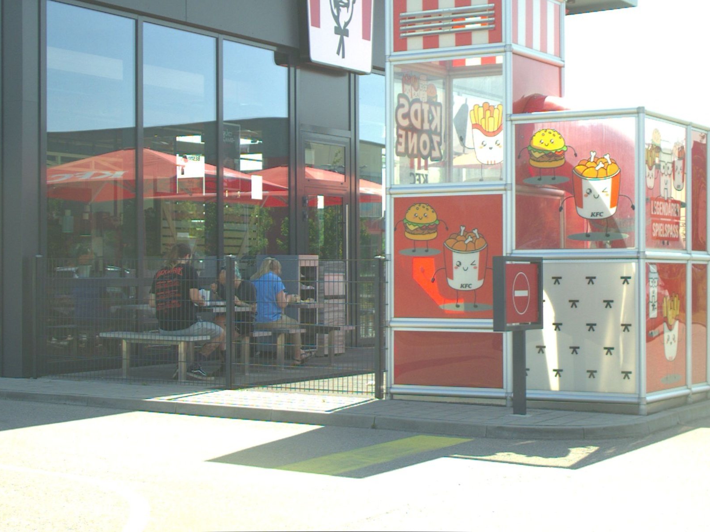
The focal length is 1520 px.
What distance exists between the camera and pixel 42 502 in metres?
8.96

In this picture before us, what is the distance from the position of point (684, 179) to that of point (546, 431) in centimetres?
288

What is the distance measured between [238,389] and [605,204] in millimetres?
4153

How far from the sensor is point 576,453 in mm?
11146

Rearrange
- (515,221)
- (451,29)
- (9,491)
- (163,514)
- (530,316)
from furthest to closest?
(451,29) > (515,221) > (530,316) > (9,491) > (163,514)

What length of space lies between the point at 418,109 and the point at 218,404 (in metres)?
3.30

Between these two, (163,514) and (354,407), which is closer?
(163,514)

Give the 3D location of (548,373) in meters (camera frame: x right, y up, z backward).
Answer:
(1.67, -0.92, -13.12)

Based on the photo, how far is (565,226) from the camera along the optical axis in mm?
14062

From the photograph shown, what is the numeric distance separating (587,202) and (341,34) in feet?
23.5

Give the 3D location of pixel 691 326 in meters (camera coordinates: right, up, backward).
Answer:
(2.94, -0.52, -13.35)

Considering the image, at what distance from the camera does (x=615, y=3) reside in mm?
27827

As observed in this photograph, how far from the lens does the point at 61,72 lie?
16.3 metres

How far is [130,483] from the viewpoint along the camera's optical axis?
378 inches

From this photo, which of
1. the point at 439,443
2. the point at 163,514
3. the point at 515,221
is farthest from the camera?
the point at 515,221

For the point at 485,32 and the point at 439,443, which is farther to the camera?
the point at 485,32

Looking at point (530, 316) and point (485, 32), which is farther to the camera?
point (485, 32)

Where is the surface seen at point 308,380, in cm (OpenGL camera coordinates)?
(-50, -120, -1611)

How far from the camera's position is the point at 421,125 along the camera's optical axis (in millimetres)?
14238

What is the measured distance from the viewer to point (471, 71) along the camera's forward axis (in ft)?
48.4

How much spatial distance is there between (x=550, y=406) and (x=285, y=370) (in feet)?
16.5

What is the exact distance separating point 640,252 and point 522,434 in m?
2.62

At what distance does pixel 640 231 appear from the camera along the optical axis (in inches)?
532
